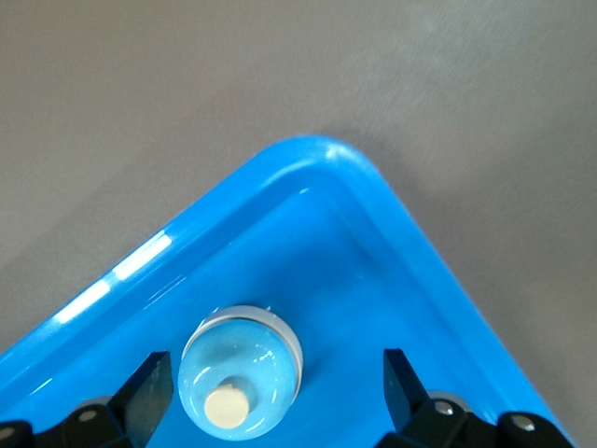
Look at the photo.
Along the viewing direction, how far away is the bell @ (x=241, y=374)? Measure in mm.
162 mm
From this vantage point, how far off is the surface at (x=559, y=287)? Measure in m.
0.190 m
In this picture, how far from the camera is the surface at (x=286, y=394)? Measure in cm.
17.1 cm
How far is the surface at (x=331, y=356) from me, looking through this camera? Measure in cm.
19.8 cm
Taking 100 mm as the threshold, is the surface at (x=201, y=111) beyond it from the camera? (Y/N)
Y
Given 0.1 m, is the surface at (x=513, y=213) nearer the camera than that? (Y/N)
N
